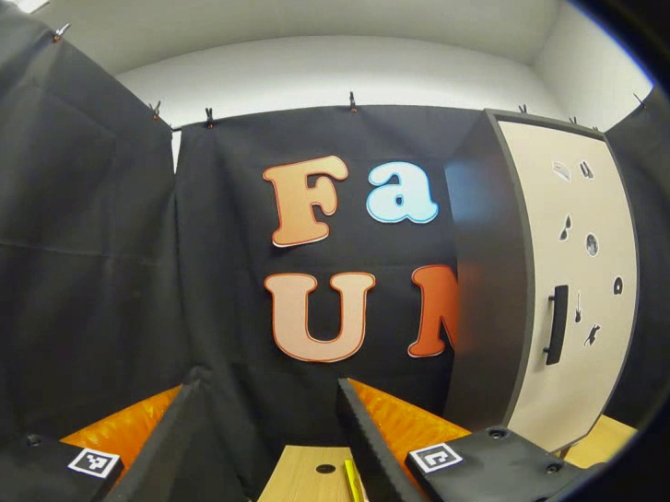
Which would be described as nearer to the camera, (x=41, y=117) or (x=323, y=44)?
(x=41, y=117)

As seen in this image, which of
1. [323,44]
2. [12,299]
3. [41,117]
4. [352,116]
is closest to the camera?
[12,299]

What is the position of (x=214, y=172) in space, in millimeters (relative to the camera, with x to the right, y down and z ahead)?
(-435, -336, 991)

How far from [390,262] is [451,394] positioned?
0.48 metres

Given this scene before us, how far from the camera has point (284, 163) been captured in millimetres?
979

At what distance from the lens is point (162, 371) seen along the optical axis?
0.67m

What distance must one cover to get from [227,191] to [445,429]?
1.04m

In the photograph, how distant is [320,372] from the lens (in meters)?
0.86

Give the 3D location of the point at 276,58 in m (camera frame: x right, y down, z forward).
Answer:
(-0.223, -1.111, 1.179)

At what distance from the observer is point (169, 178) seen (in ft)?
2.94

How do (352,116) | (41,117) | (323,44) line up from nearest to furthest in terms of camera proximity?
(41,117) < (352,116) < (323,44)

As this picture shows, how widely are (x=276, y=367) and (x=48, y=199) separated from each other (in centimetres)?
85.9

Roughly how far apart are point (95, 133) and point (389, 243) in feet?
3.11

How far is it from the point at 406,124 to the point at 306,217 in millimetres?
569

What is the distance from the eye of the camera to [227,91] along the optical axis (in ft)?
3.82

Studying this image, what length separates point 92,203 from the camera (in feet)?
1.77

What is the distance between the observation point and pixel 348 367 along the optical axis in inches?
33.52

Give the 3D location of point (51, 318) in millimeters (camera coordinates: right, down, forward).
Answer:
(-554, 160, 369)

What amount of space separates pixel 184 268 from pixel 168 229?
158 mm

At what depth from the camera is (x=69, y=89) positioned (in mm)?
425

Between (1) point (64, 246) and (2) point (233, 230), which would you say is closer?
(1) point (64, 246)

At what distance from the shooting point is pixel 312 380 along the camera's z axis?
0.86 m
